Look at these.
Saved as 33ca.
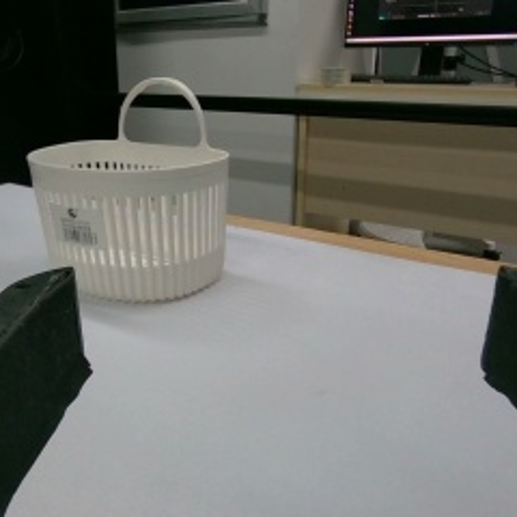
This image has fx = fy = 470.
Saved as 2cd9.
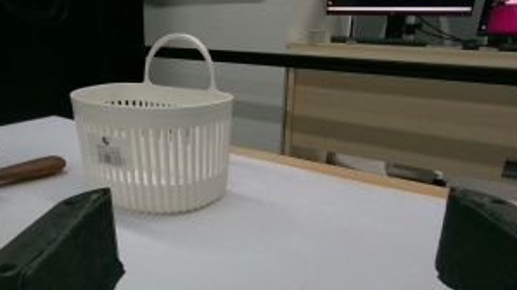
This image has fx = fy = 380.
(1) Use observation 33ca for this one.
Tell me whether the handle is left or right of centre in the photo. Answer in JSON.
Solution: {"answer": "left"}
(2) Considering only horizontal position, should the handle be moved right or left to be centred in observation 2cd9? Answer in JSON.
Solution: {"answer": "right"}
